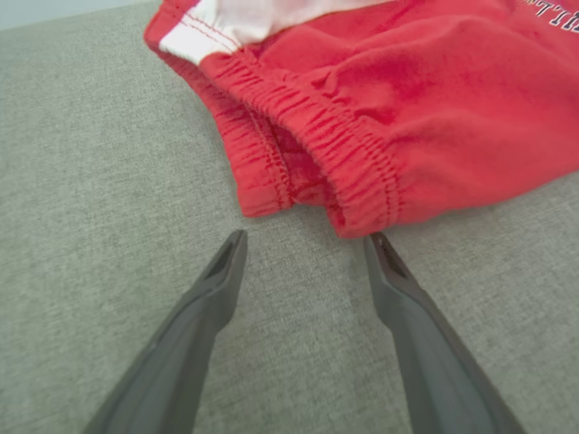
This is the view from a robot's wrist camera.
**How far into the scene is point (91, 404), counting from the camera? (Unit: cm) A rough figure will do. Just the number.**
9

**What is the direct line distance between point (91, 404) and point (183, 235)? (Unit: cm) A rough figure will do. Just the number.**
6

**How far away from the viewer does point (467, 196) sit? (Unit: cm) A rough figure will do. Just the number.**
9

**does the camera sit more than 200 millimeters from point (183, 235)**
no

